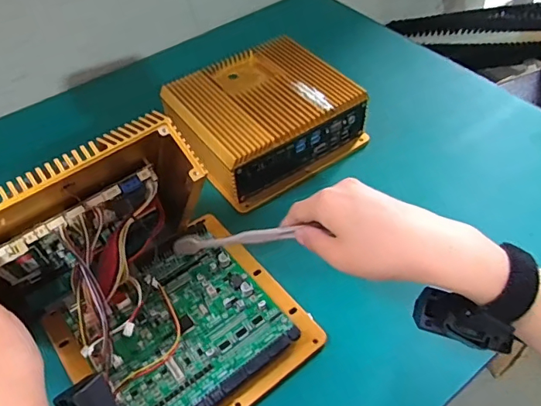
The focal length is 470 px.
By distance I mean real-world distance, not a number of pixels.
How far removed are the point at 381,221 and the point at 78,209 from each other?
0.755ft

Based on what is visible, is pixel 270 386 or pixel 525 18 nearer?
pixel 270 386

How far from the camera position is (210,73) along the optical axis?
0.57 m

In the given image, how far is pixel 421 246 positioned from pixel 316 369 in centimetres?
15.5

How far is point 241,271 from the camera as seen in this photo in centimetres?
43.9

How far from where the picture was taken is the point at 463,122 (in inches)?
22.96

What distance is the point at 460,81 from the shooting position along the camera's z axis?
24.30 inches

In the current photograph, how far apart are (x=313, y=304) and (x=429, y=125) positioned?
288 mm

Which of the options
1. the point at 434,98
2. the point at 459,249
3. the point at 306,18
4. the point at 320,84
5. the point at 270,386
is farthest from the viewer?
the point at 306,18

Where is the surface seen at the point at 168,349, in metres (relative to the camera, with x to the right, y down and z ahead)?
(-0.084, 0.121, 0.389)

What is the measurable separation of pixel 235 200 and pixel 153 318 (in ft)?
0.51

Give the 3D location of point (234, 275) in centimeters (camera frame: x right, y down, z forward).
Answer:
(-3.3, 6.7, 43.7)

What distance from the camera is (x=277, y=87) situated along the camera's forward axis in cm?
53.7

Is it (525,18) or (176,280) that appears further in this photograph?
(525,18)

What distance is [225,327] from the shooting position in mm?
407

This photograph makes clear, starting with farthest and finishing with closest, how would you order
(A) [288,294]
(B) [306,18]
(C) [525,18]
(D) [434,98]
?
(C) [525,18] > (B) [306,18] > (D) [434,98] > (A) [288,294]

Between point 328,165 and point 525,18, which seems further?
point 525,18

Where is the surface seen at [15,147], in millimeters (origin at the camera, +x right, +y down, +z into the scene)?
(-321, -69, 594)

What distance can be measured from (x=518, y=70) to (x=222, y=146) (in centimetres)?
75.9

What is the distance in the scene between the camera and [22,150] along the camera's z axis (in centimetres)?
58.6

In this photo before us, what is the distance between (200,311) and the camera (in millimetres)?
416

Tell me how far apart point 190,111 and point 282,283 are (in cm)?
21.3

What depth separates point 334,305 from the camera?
42.1 centimetres
